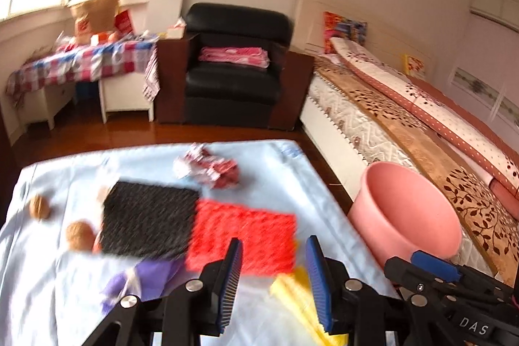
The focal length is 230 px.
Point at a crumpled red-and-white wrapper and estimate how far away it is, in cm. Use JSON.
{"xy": [207, 166], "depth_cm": 28.5}
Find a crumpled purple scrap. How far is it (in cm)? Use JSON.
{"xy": [138, 282], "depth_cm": 15.2}
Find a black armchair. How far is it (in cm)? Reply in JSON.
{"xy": [236, 66], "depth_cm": 123.5}
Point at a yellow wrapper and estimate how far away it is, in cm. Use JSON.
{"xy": [305, 306], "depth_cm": 18.4}
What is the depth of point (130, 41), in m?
0.894
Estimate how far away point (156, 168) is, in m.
0.293
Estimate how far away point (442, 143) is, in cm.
69.6
